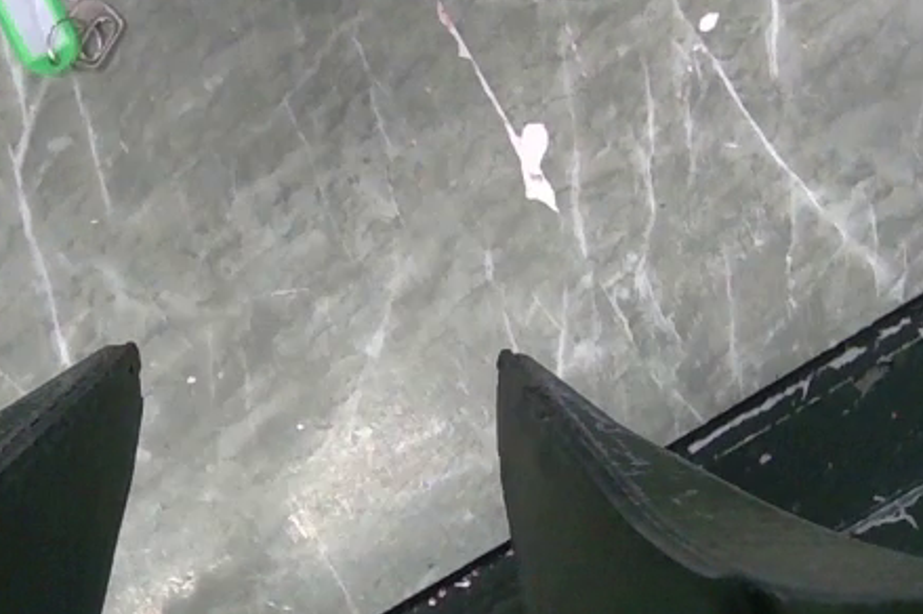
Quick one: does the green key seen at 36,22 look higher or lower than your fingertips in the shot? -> Higher.
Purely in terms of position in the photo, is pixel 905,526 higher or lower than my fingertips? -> Lower.
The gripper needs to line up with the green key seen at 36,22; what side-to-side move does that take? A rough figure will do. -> Left 11 cm.
